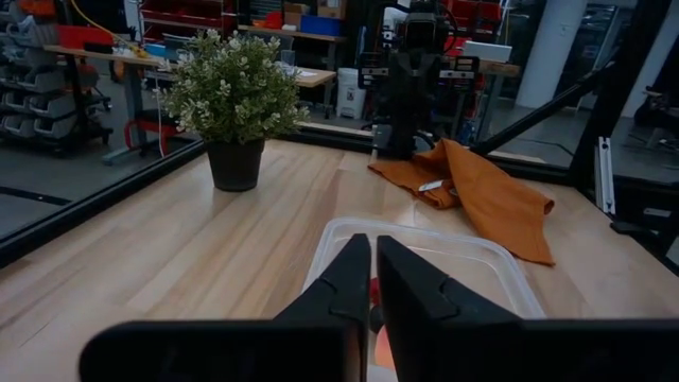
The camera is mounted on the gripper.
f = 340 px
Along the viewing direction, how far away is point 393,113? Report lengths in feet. 2.3 feet.
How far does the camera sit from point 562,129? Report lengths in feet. 15.6 feet.
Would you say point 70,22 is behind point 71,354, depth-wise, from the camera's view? Yes.
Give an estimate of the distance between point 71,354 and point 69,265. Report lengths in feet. 0.4 feet.
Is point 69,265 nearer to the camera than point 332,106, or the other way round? Point 69,265.
